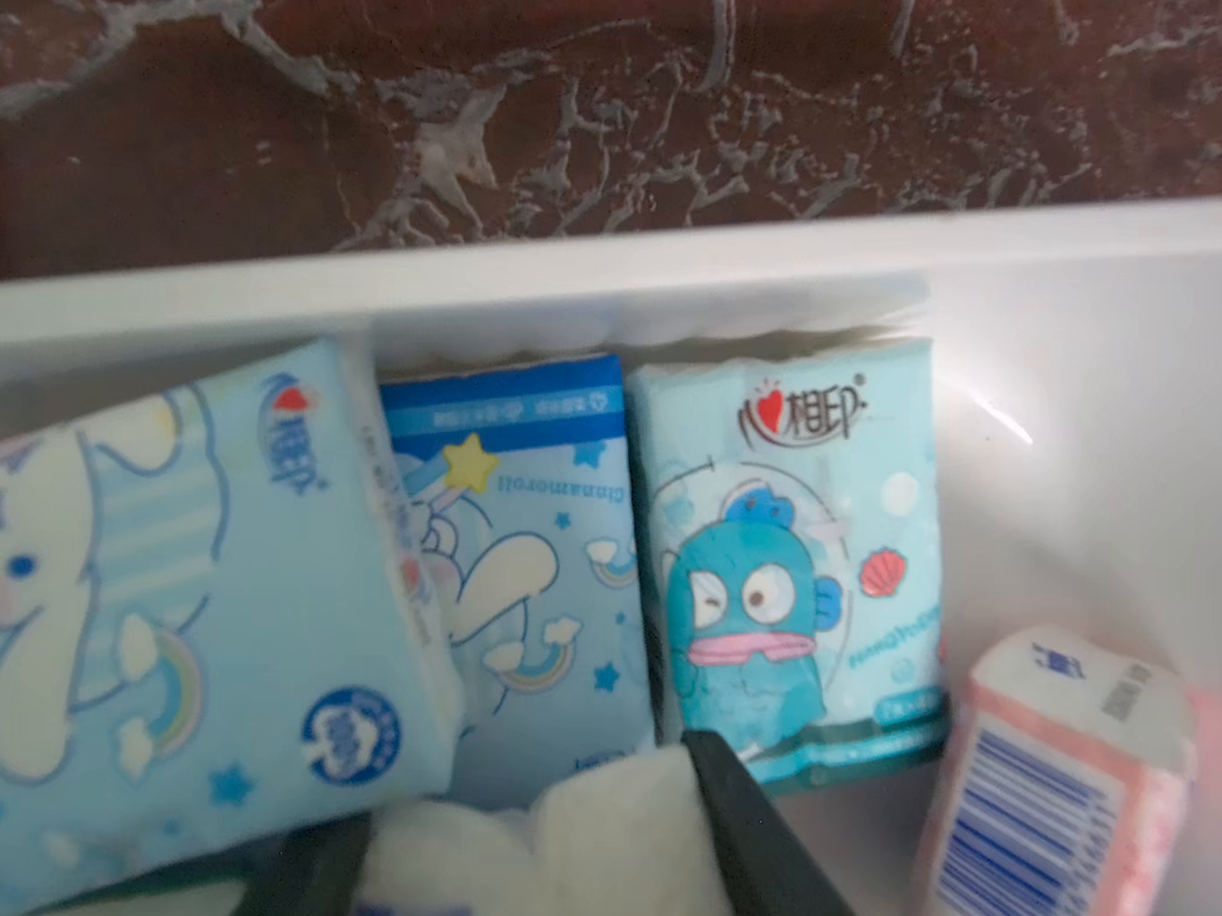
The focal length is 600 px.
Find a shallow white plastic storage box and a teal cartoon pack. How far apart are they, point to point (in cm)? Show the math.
Shallow white plastic storage box: at (1166, 345), depth ≈ 9.4 cm
Teal cartoon pack: at (104, 636), depth ≈ 6.9 cm
Offset across the image ≈ 15.2 cm
Depth offset = 9.4 − 6.9 = 2.5 cm
Distance = √(offset across the image² + depth offset²) = √(15.2² + 2.5²) = 15.4 cm
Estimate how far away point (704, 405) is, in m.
0.100
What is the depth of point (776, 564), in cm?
10.2
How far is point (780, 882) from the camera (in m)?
0.064
